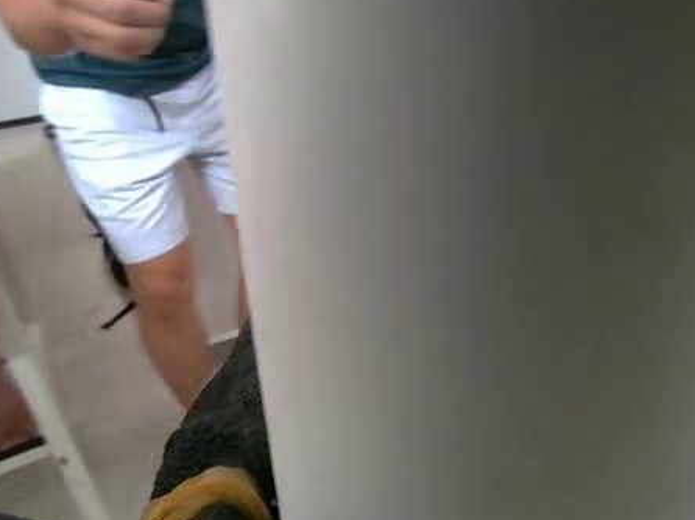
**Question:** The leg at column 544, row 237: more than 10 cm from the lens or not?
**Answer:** nope

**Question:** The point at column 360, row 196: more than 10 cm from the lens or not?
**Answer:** nope

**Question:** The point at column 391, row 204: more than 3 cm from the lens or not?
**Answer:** yep

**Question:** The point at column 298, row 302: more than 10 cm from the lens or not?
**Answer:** nope

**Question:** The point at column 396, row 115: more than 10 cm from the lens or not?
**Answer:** nope

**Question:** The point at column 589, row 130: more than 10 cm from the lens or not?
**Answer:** nope

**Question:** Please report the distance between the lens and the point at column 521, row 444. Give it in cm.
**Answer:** approx. 6.3 cm

